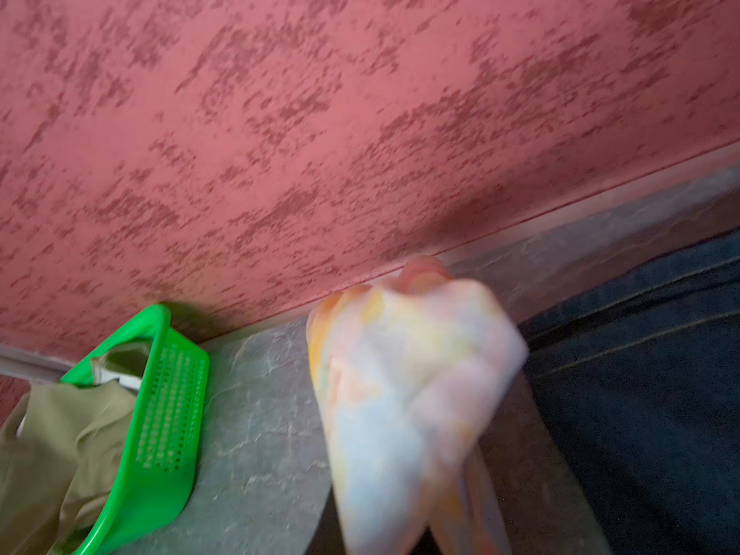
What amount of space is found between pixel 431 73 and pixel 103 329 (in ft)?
1.951

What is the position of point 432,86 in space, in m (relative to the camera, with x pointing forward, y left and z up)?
(0.200, -0.041, 0.116)

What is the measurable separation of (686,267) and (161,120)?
0.333m

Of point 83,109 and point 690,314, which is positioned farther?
point 83,109

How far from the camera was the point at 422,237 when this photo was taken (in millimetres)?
321

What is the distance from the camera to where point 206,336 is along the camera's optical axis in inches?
20.49

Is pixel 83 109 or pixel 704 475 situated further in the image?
pixel 83 109

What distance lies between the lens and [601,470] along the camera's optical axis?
0.162m

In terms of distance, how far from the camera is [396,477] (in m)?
0.073

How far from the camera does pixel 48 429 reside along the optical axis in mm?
492

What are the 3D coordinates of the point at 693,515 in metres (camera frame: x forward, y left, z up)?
(0.134, -0.134, -0.092)

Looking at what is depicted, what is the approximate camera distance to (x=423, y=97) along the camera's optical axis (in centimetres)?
20.6

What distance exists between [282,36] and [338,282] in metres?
0.251

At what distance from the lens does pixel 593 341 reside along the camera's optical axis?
17.9 centimetres

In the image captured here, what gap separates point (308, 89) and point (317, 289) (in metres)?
0.240

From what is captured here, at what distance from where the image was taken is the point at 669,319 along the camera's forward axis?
0.531ft

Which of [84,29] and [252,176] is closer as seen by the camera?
[84,29]
